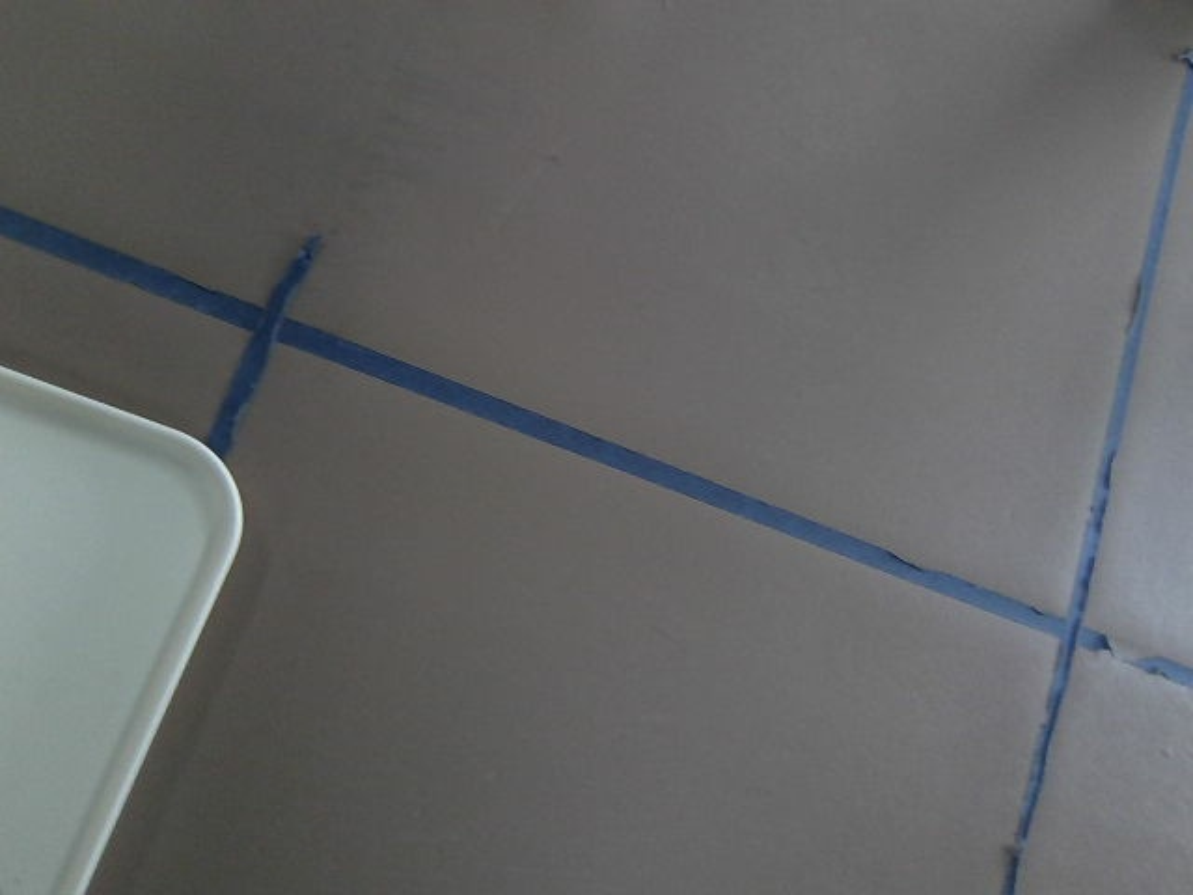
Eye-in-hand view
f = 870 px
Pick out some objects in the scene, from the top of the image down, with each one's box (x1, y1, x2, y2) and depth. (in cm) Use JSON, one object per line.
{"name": "blue tape strip", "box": [0, 207, 263, 330], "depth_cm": 31.1}
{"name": "blue tape strip", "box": [207, 237, 321, 457], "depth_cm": 32.4}
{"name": "blue tape strip", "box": [280, 319, 1063, 636], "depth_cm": 33.5}
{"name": "white plastic tray", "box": [0, 367, 240, 895], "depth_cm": 30.3}
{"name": "blue tape strip", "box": [1130, 656, 1193, 688], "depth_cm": 45.3}

